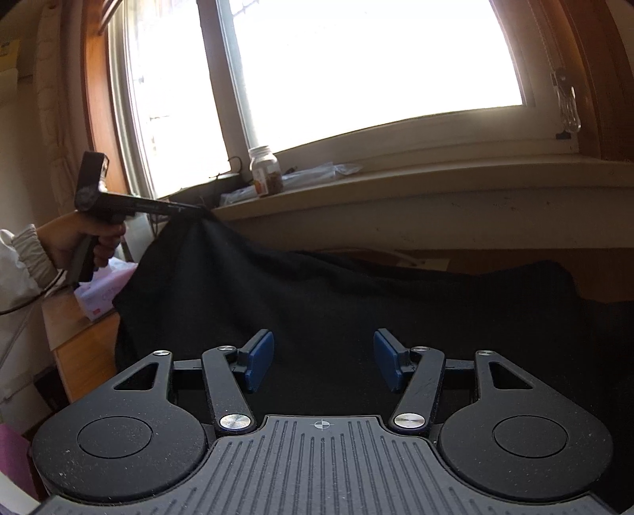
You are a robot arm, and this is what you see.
What depth would a depth sensor at the camera report for point (297,239) in centimeters?
52 centimetres
the depth at point (426,144) in centimeters?
46 centimetres
What's the z-distance of point (469,281) from the camera in centimeters?
26 centimetres
Not the pixel distance, the real one: how far is point (477,369) from point (86,249) in centimeters?
44 centimetres
Tell me the distance from the camera to point (477,369). Measure in centimeters.
8 centimetres
